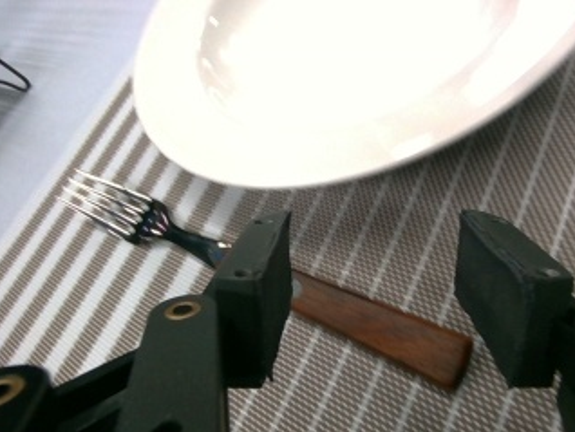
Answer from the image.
The brown handle seen at (424, 347): how long (cm)?
It comes to about 6.1 cm.
What distance is the white plate seen at (299, 93) from the camera at (cm)?
Close to 18.7 cm.
Before the grasp: does the brown handle seen at (424, 347) fit within a 3 cm grip aperture? True or false?
True
I want the one farther from the camera, the fork seen at (131, 214) or the striped placemat seen at (563, 167).
The fork.
